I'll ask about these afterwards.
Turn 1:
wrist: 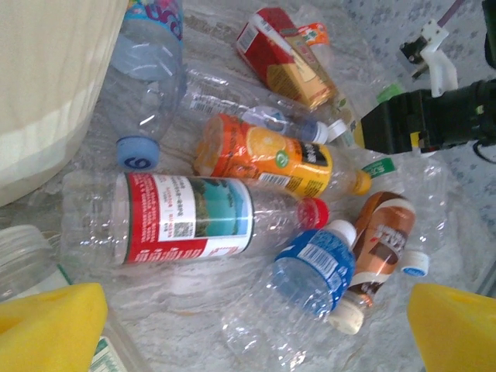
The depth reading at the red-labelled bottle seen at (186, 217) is 20.1 cm.
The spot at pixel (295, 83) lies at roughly 36.5 cm from the camera.
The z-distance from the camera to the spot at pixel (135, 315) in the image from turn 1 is 21.7 cm.
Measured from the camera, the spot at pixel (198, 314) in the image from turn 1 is 23.9 cm away.
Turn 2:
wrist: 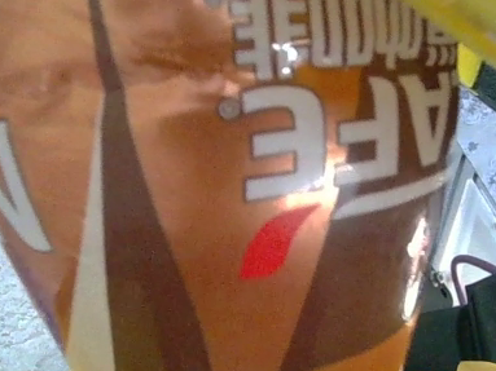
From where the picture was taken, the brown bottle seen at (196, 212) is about 4.6 cm away.
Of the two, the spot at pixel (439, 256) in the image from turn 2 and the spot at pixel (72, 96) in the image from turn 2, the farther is the spot at pixel (439, 256) in the image from turn 2.
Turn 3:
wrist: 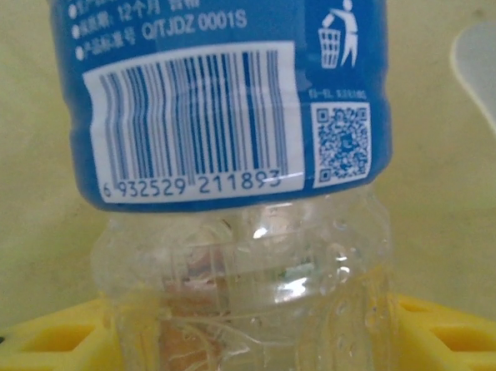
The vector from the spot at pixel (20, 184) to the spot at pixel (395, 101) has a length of 20.4 cm.
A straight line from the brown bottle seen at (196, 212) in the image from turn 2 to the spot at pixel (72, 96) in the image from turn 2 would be 1.4 cm long.
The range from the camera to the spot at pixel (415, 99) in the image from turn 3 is 13.5 cm.
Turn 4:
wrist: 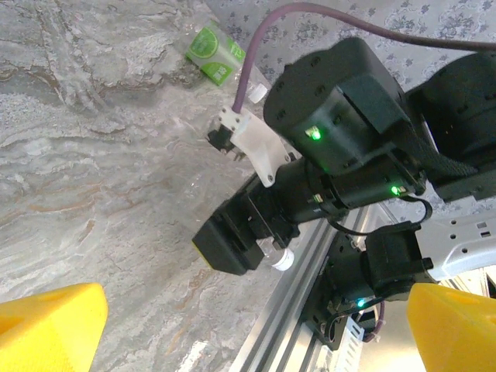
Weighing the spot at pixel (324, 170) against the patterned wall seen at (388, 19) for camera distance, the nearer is the spot at pixel (324, 170).
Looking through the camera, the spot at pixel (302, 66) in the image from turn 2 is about 4.3 cm away.
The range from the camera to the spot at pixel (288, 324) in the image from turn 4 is 37.8 cm.
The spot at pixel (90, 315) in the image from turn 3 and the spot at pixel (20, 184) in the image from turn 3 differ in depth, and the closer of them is the spot at pixel (90, 315) in the image from turn 3.
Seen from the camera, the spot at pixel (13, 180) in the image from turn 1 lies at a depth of 17.9 cm.
